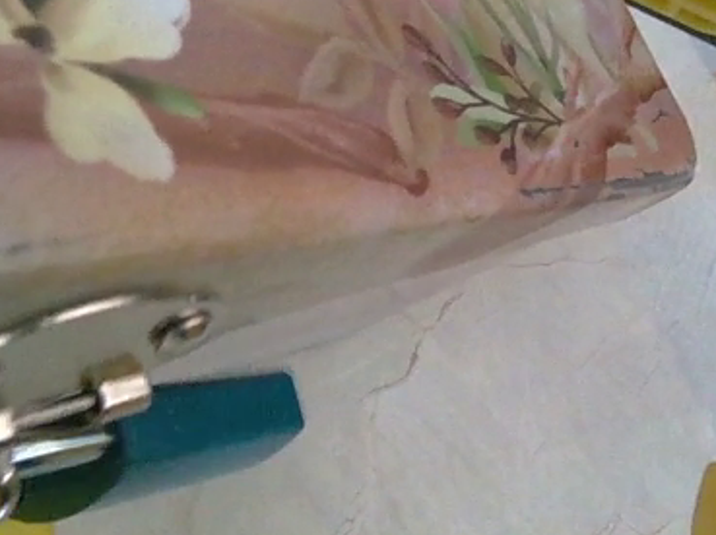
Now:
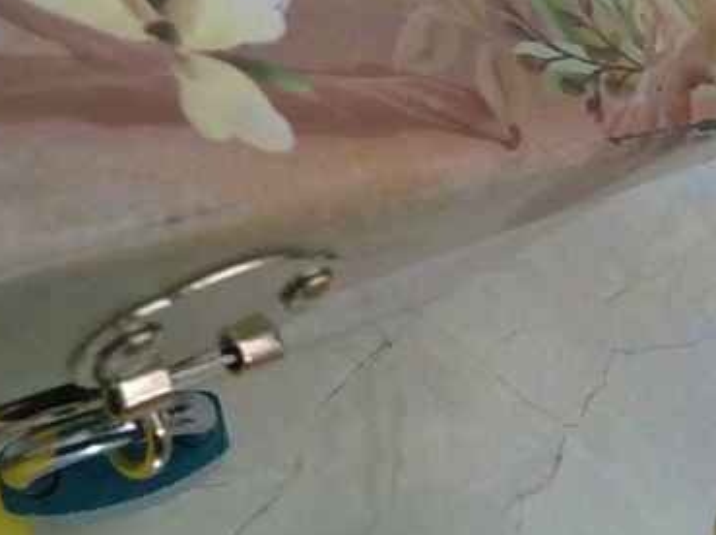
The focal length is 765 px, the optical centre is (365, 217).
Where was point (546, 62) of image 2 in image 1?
moved
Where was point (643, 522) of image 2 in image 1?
[494, 419]
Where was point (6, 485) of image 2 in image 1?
on the gripper
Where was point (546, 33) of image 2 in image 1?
moved
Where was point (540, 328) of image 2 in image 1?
hidden
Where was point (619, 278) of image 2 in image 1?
hidden
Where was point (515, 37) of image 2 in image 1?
moved
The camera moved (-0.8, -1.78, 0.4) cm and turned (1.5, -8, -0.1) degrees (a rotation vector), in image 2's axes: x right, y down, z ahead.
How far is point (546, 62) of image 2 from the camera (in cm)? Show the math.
Match in image 1: it moved, so can't triangulate
Estimated depth ~ 8.2 cm
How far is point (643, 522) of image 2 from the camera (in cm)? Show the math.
Match in image 1: (494, 419)
Lens distortion: small
Corrected for the turn = (494, 419) rotated by (-1.5, 8, 0.1) degrees = (608, 448)
Disparity in y = 448 - 522 = -74 px
Pixels from centre = 448 - 217 = 231 px
Depth = (focal length * move down - pixels from centre * move ahead) / disparity = (765 * (-1.78) - 231 * 0.4) / (-74) = (-1361.7 - 92.4) / (-74) = -1454.1 / (-74) = 19.6 cm
